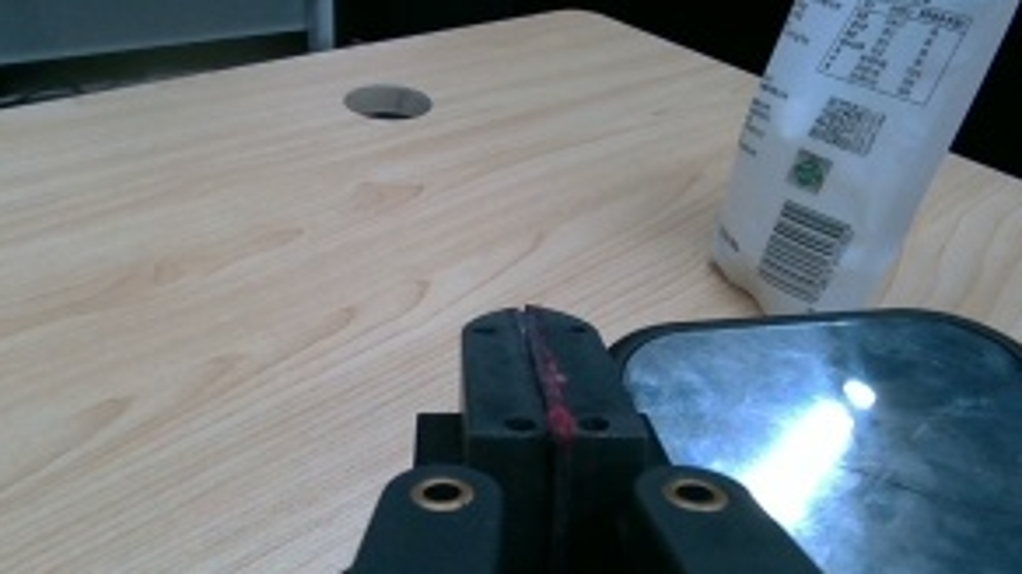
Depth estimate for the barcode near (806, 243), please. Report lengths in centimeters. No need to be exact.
27cm

